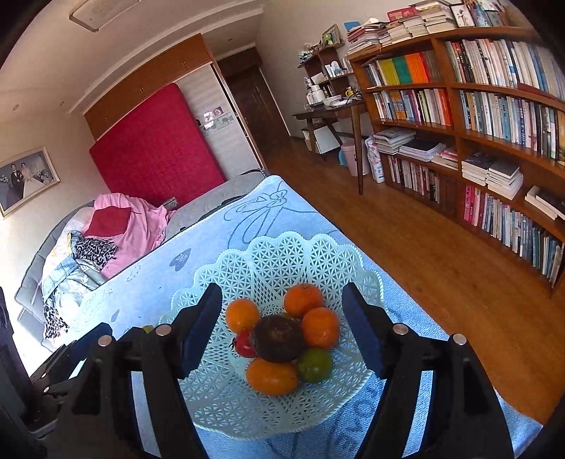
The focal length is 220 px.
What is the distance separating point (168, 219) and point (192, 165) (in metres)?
1.07

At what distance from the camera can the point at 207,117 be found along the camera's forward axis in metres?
2.88

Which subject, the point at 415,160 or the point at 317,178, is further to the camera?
the point at 317,178

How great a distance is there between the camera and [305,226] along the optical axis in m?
0.35

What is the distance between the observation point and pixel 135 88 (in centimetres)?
229.0

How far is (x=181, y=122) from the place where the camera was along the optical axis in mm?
2509

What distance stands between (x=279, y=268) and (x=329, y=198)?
5.762ft

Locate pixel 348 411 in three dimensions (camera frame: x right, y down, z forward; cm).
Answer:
(5.3, 13.8, 11.8)

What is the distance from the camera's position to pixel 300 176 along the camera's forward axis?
2.64 metres

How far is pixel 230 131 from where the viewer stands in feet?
10.02

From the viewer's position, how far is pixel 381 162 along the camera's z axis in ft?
5.37

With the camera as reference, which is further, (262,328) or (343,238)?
(343,238)

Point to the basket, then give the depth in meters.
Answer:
[268, 254], 0.263 meters

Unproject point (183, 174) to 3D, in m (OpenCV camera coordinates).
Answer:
(-1.364, -0.807, 2.804)

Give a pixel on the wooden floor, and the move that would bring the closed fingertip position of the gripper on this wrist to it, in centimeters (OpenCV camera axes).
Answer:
[406, 247], offset (72.9, 5.5, 97.0)

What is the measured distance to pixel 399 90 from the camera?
3.383 feet

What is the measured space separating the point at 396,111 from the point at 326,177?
1.20m

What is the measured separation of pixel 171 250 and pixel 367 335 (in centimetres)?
53.2

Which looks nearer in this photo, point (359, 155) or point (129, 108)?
point (359, 155)
